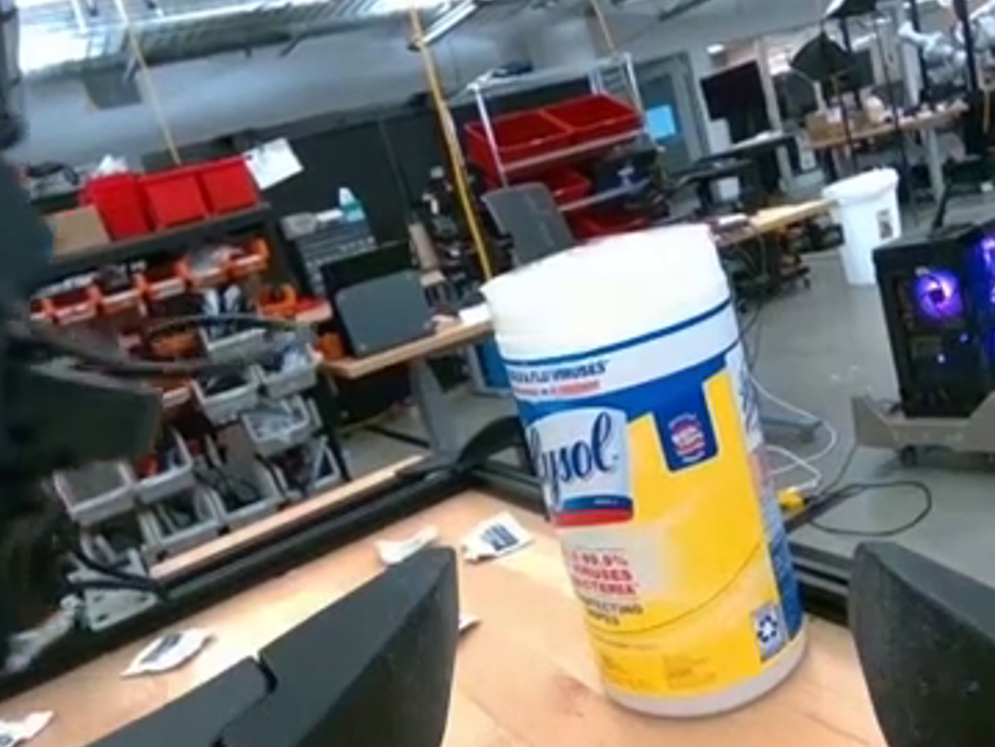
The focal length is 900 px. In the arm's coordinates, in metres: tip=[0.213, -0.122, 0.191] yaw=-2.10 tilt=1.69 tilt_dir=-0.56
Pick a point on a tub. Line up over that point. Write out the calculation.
Tub: pixel (650, 480)
Going straight down, the gripper lands: below the picture
Offset right in the picture ≈ 0.005 m
Offset up in the picture ≈ 0.260 m
Picture right, in the arm's axes = (cos(yaw), sin(yaw)) = (cos(-2.10), sin(-2.10)) = (-0.505, -0.863)
Picture up, in the arm's axes = (-sin(yaw), cos(yaw)) = (0.863, -0.505)
Move = offset right × picture right + offset up × picture up = 0.005 × (-0.505, -0.863) + 0.260 × (0.863, -0.505) = (0.222, -0.136) m
Goal = tip + move = (0.213, -0.122) + (0.222, -0.136) = (0.435, -0.258) m
Distance to move = √(0.222² + (-0.136)²) = 0.260 m
Lined up before the move (within 0.02 m)? 0.260 ≥ 0.02, so no
